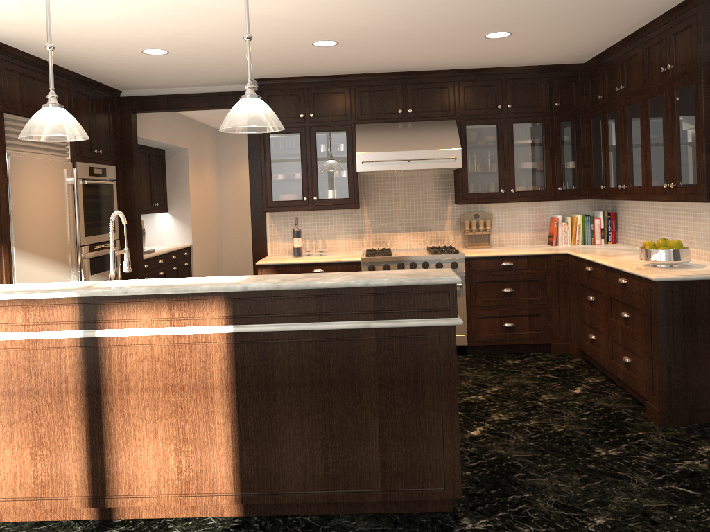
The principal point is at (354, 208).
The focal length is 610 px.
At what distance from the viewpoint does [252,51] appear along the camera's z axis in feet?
15.3

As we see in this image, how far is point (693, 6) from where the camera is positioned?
3.72 m

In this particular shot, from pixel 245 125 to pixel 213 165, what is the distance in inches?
263

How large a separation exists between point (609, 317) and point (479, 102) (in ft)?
7.43

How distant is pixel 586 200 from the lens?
594cm

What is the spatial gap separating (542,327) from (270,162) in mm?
2878

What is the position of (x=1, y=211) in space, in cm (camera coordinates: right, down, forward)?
(-235, 2, 406)

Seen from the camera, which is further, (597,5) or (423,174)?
(423,174)

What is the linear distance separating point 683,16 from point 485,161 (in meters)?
2.16

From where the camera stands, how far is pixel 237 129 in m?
3.11

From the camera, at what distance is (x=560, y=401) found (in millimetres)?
4189

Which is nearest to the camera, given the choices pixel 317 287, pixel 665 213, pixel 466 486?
pixel 317 287

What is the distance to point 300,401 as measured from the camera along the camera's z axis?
9.02 feet

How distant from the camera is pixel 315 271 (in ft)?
17.8

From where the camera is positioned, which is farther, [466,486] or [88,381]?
[466,486]

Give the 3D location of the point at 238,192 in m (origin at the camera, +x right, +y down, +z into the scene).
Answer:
(-1.83, -0.24, 9.61)

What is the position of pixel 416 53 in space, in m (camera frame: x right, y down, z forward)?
(0.50, -1.25, 4.95)

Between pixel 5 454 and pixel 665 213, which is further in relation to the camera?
pixel 665 213

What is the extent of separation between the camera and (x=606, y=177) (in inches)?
206

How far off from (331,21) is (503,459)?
281cm

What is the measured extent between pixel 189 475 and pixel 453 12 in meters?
3.00

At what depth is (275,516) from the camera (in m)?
2.83

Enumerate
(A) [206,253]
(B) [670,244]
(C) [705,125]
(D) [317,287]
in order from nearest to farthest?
(D) [317,287] → (C) [705,125] → (B) [670,244] → (A) [206,253]
